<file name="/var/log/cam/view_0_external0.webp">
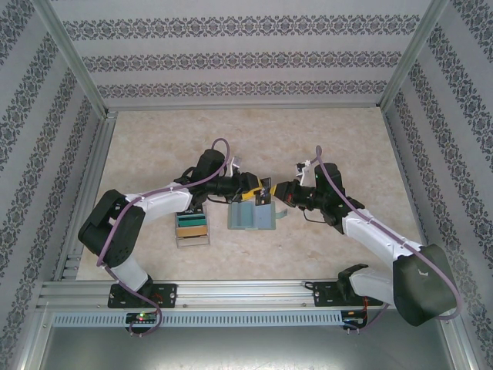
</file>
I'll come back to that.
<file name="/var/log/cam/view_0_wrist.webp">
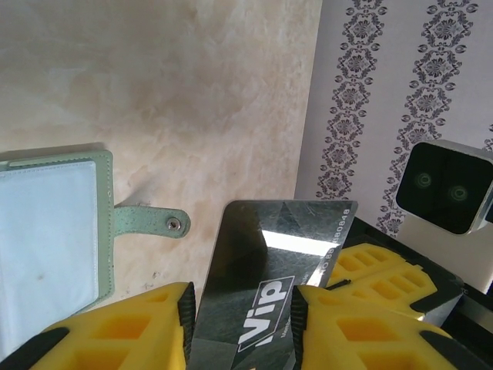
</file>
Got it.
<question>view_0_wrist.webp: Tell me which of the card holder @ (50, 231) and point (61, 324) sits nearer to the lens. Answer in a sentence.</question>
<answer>That would be point (61, 324).</answer>
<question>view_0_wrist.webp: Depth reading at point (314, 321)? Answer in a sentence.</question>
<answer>Its depth is about 6.9 cm.</answer>
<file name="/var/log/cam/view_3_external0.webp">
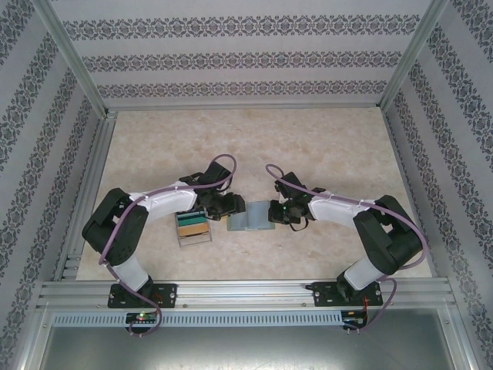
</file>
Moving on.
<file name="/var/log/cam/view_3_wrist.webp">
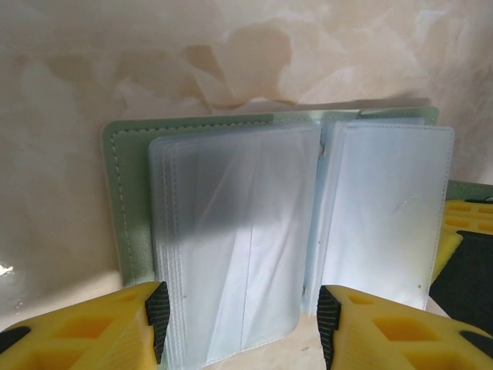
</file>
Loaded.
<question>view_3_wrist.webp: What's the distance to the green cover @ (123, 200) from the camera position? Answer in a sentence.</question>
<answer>Its depth is about 9.6 cm.</answer>
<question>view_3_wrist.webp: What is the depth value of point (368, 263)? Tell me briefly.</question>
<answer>Maybe 14.5 cm.</answer>
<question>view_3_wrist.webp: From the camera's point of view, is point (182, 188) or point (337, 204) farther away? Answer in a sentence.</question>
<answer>My answer is point (337, 204).</answer>
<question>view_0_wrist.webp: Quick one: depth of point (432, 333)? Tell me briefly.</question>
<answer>Maybe 6.3 cm.</answer>
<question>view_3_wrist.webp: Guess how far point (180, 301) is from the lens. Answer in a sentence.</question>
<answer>It's 11.2 cm away.</answer>
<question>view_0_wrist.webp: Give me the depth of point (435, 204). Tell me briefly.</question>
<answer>Approximately 16.1 cm.</answer>
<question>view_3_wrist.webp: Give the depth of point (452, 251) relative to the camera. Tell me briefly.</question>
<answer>13.9 cm from the camera.</answer>
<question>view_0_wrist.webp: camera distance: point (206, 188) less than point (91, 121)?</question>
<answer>No.</answer>
